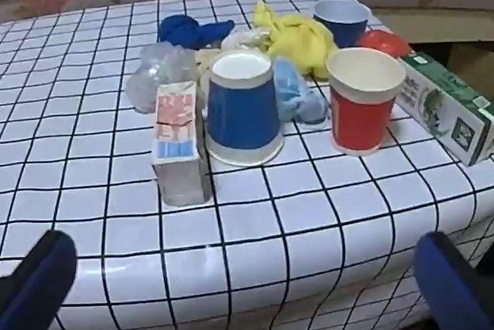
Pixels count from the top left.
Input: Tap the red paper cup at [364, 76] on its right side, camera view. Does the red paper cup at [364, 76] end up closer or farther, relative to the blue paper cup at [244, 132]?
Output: closer
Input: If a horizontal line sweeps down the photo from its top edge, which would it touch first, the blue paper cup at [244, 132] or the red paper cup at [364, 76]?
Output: the red paper cup
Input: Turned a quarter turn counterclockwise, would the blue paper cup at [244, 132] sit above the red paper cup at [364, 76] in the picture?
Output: no
